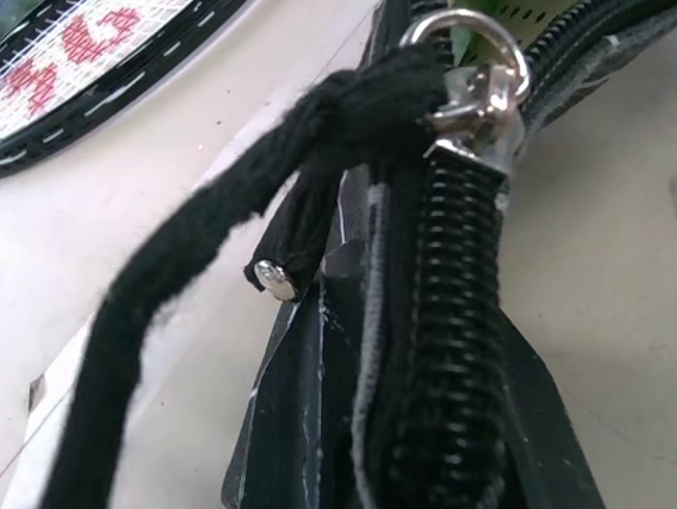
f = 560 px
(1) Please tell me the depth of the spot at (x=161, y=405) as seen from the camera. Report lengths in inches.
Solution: 6.8 in
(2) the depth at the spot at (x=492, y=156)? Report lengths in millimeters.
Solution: 61 mm
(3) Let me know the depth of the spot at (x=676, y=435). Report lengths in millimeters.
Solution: 108 mm
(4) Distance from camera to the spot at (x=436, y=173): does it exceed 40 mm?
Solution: yes
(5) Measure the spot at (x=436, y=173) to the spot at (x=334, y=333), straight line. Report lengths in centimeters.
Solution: 2.5 cm
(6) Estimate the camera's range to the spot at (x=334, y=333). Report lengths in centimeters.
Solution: 7.2 cm
